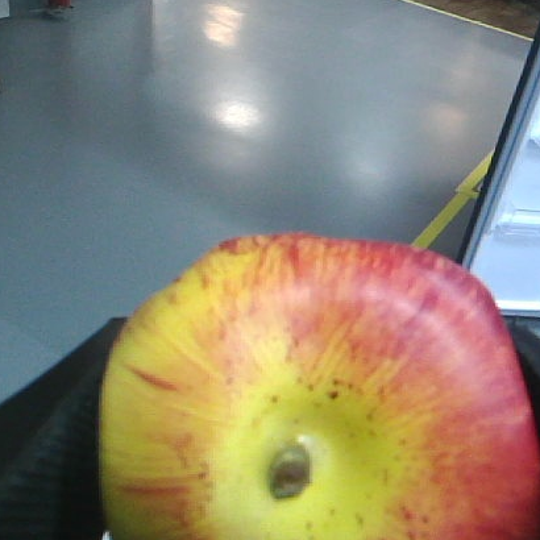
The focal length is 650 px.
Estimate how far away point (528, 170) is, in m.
1.689
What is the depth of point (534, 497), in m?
0.086
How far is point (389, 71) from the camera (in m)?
3.745
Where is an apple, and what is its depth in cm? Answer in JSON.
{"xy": [319, 390], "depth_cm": 8.6}
